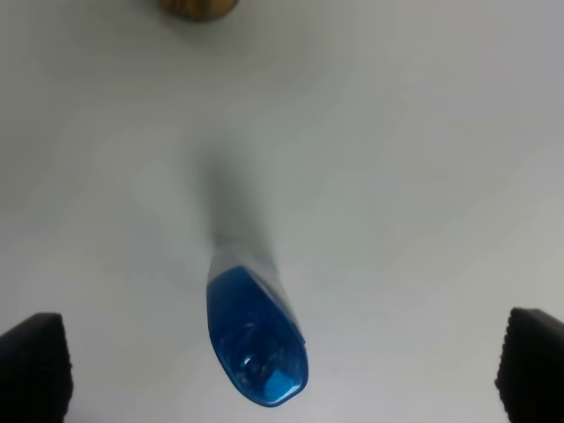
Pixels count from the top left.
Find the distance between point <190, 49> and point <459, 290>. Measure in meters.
0.258 m

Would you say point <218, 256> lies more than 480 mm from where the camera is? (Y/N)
N

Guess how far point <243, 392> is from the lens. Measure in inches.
8.5 in

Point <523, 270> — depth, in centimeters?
40.0 cm

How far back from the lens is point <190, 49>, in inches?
14.7 in

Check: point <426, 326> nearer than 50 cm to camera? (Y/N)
Y

